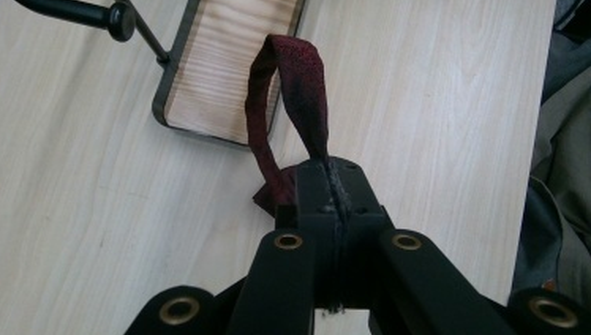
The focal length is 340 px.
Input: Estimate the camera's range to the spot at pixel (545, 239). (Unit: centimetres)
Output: 33.5 centimetres
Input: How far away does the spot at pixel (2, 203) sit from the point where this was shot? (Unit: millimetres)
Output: 295 millimetres
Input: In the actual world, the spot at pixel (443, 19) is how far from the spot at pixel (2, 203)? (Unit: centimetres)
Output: 42.9 centimetres
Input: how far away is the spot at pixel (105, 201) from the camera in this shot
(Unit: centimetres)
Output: 29.5 centimetres
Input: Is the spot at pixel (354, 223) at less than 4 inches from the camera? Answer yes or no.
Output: yes
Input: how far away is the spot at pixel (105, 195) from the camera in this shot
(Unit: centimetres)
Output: 29.6 centimetres
